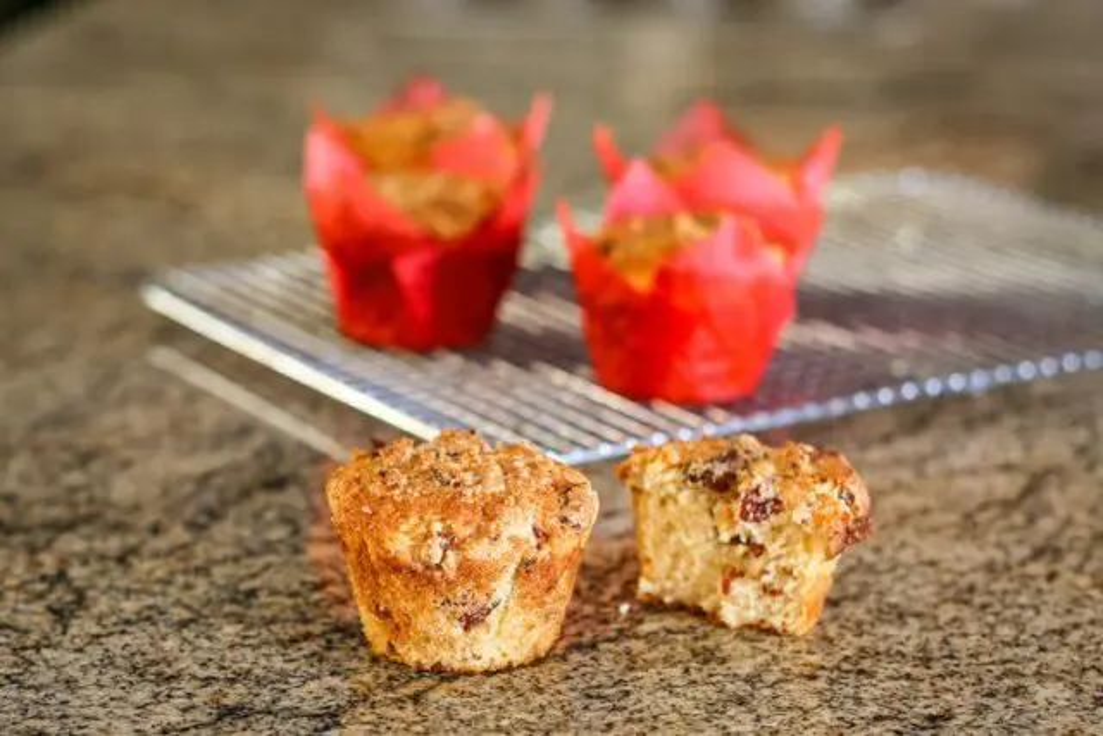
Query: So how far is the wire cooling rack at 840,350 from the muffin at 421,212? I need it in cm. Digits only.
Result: 15
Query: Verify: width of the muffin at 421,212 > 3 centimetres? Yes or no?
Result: yes
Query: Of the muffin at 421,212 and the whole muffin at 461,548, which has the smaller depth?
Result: whole muffin
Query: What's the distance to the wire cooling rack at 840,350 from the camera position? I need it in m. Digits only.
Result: 0.97
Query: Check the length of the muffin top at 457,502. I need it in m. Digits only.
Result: 0.07
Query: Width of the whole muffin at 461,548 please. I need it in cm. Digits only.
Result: 6
